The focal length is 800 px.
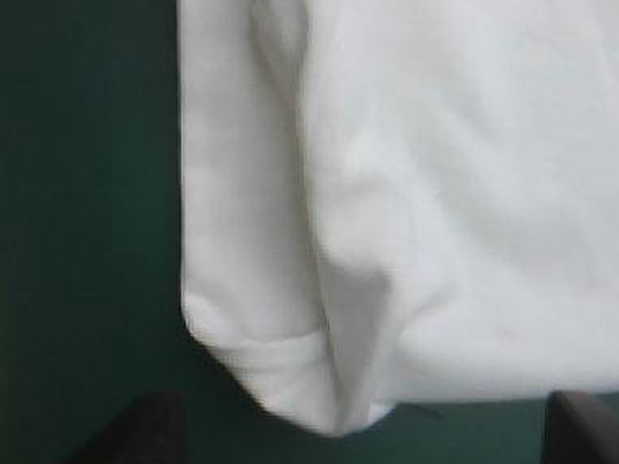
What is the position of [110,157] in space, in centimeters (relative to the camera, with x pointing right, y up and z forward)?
(-4.9, 1.8, 20.1)

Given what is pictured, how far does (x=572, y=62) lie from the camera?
0.685 ft

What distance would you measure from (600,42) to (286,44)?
8.9cm

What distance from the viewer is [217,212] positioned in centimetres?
19.9

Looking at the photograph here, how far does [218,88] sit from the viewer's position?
0.645 ft

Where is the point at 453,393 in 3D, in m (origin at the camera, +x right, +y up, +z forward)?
(0.037, -0.041, 0.201)

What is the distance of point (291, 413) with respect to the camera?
0.191m

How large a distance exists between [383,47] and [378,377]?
0.255ft

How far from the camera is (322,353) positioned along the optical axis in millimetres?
194

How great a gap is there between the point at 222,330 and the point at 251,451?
3.3 cm

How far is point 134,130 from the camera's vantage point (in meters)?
0.201

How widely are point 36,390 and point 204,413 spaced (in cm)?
4.0

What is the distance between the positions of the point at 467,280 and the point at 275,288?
4.9 cm

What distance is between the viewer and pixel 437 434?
21.0 cm

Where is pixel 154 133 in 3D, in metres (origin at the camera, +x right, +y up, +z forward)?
(-0.038, 0.024, 0.202)

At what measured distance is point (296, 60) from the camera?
0.179 m

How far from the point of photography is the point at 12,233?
0.652ft

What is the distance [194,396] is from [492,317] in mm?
78
